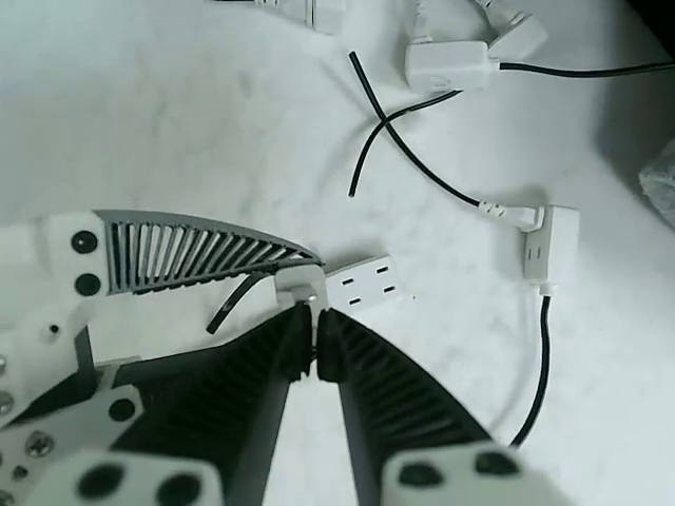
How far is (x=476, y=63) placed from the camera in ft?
1.058

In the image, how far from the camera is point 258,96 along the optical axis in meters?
0.301

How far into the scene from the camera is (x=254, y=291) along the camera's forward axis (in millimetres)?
290

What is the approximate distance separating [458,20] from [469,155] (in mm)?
97

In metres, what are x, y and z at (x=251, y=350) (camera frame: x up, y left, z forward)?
(-0.023, 0.018, 0.105)

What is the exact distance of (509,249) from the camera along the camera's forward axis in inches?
12.35

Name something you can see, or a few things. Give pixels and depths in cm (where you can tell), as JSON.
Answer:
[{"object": "loose black wire", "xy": [370, 139]}, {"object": "small white outlet block", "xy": [364, 286], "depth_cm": 29.1}]

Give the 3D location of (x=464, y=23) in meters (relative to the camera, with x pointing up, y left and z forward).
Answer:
(0.154, -0.092, 0.333)

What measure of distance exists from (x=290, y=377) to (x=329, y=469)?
0.634 ft

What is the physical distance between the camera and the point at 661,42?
0.353m

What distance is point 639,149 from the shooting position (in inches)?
13.20

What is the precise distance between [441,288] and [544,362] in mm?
83

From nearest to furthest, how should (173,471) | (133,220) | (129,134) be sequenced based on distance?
(173,471)
(133,220)
(129,134)

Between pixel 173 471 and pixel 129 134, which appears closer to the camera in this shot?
pixel 173 471

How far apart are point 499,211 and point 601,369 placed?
12.4 centimetres

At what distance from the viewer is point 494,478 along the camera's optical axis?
7.4 centimetres

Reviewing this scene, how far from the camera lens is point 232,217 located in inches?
11.43
